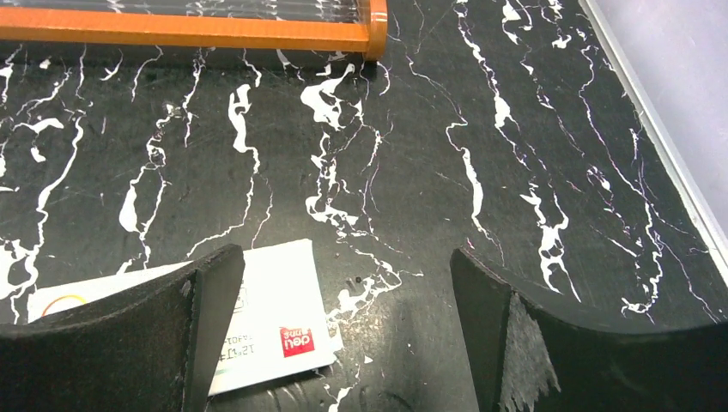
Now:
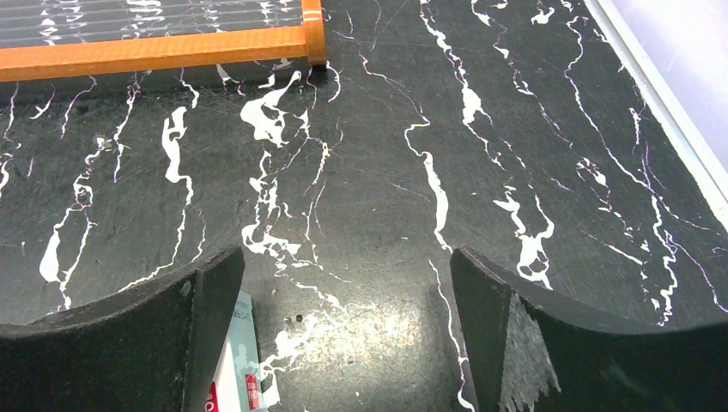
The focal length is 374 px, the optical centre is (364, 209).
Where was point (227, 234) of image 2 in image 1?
[292, 203]
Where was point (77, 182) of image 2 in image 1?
[150, 143]
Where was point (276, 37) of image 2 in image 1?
[341, 32]
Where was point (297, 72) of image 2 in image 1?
[351, 65]
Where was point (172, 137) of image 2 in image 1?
[237, 111]
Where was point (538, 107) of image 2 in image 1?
[557, 120]
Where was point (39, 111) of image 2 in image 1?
[108, 73]
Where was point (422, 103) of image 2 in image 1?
[461, 105]
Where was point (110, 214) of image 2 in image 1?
[183, 175]
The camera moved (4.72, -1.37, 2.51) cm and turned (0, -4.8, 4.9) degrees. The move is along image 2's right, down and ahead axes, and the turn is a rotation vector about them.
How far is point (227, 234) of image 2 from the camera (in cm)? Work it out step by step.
In image 1: (292, 203)
Lens distortion: small
Corrected for the turn = (292, 203) rotated by (0, 4.8, -4.9) degrees = (324, 208)
Disparity in x = 324 − 227 = 97 px
Pixels from centre = 324 − 364 = -40 px
Depth = (focal length × move right − pixels from centre × move ahead) / disparity = (374 × 4.72 − (-40) × 2.51) / 97 = (1765.28 − (-100.4)) / 97 = 1865.68 / 97 = 19.2 cm
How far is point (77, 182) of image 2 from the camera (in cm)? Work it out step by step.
In image 1: (150, 143)
Lens distortion: small
Corrected for the turn = (150, 143) rotated by (0, 4.8, -4.9) degrees = (185, 162)
Disparity in x = 185 − 77 = 108 px
Pixels from centre = 185 − 364 = -179 px
Depth = (focal length × move right − pixels from centre × move ahead) / disparity = (374 × 4.72 − (-179) × 2.51) / 108 = (1765.28 − (-449.29)) / 108 = 2214.57 / 108 = 20.5 cm
